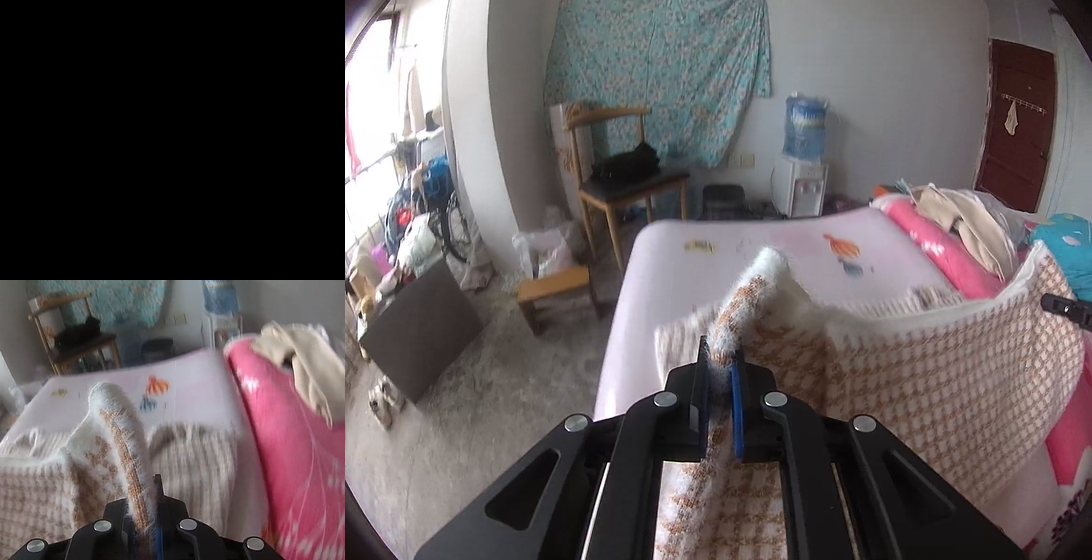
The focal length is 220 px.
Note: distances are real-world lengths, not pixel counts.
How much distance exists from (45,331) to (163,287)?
0.97m

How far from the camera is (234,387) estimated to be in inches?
17.77

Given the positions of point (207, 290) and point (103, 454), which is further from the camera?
point (207, 290)

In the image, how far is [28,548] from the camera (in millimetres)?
52

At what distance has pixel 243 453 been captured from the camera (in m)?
0.32

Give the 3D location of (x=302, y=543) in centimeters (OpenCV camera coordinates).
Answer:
(16.2, 14.2, 19.6)

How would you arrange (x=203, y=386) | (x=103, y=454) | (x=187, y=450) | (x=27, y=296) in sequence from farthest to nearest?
(x=27, y=296)
(x=203, y=386)
(x=187, y=450)
(x=103, y=454)

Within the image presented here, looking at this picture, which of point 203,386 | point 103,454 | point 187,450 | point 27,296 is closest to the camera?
point 103,454

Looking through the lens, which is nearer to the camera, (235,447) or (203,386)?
(235,447)

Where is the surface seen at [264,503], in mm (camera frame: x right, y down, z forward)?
(125, 108, 257)

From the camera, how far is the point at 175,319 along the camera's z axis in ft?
5.59

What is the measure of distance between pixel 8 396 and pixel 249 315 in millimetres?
2135

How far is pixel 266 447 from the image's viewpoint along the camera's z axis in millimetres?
330

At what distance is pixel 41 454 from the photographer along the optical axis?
32.6cm

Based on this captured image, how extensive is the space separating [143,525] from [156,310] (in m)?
1.78

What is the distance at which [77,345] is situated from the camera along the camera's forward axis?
115.7cm

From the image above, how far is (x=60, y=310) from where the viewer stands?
1500 mm

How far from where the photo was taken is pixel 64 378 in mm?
645

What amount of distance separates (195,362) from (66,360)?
858mm

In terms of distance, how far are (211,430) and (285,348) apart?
0.31 m

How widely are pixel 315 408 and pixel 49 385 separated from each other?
28.71 inches

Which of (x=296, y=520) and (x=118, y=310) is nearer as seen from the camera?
(x=296, y=520)

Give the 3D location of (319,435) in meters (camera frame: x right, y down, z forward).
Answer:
(0.245, 0.021, 0.301)
